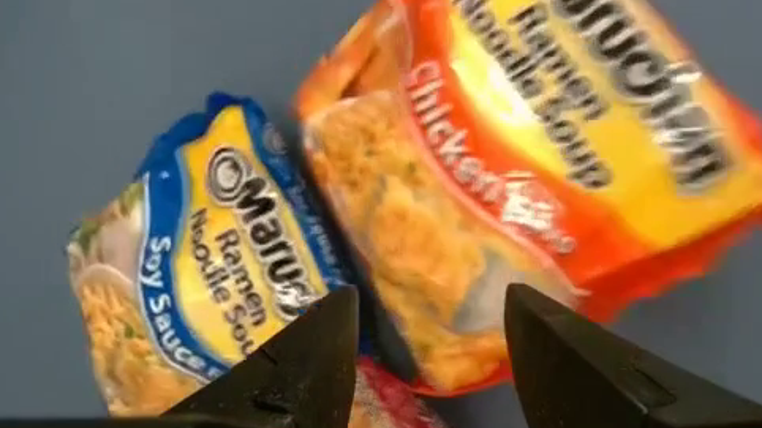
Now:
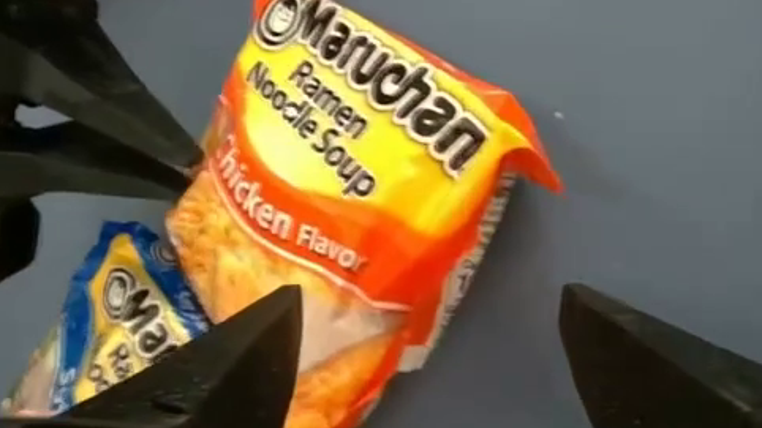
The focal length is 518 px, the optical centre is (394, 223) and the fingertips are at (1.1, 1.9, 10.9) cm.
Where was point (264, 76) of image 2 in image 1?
[482, 4]
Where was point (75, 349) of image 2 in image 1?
[165, 216]
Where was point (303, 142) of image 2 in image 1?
[523, 102]
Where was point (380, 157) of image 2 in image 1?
[619, 151]
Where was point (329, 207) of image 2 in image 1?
[551, 187]
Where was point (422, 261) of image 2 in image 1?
[636, 265]
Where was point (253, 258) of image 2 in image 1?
[441, 206]
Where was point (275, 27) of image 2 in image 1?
out of view
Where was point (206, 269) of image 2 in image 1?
[362, 190]
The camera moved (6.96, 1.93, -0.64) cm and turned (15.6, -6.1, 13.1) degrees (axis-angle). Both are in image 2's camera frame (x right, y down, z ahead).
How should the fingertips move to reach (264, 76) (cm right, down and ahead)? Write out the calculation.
Same point in image 1: (482, 4)
Lens distortion: small
Corrected for the turn = (482, 4) rotated by (-15.6, 6.1, -13.1) degrees = (497, 134)
Parallax in x = 497 - 264 = 233 px
Pixels from centre = 497 - 394 = 103 px
Depth = (focal length · move right - pixels from centre · move ahead) / parallax = (518 · 6.96 - 103 · (-0.64)) / 233 = (3605.28 - (-65.92)) / 233 = 3671.2 / 233 = 15.8 cm
Right of the camera = (x - centre x) · depth / focal length = (264 - 394) · 15.8 / 518 = -4.0 cm
Down from the camera = (y - centre y) · depth / focal length = (76 - 223) · 15.8 / 518 = -4.5 cm
Offset = (right, down, depth) - fingertips = (-4.0, -4.5, 15.8) - (1.1, 1.9, 10.9) = (-5.1, -6.4, 4.9) cm
Would closing now pinch that exact spot? no
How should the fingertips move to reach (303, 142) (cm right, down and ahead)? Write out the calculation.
Same point in image 1: (523, 102)
Lens distortion: small
Corrected for the turn = (523, 102) rotated by (-15.6, 6.1, -13.1) degrees = (563, 211)
Parallax in x = 563 - 303 = 260 px
Pixels from centre = 563 - 394 = 169 px
Depth = (focal length · move right - pixels from centre · move ahead) / parallax = (518 · 6.96 - 169 · (-0.64)) / 260 = (3605.28 - (-108.16)) / 260 = 3713.44 / 260 = 14.3 cm
Right of the camera = (x - centre x) · depth / focal length = (303 - 394) · 14.3 / 518 = -2.5 cm
Down from the camera = (y - centre y) · depth / focal length = (142 - 223) · 14.3 / 518 = -2.2 cm
Offset = (right, down, depth) - fingertips = (-2.5, -2.2, 14.3) - (1.1, 1.9, 10.9) = (-3.6, -4.1, 3.4) cm
Would closing now pinch that exact spot? no
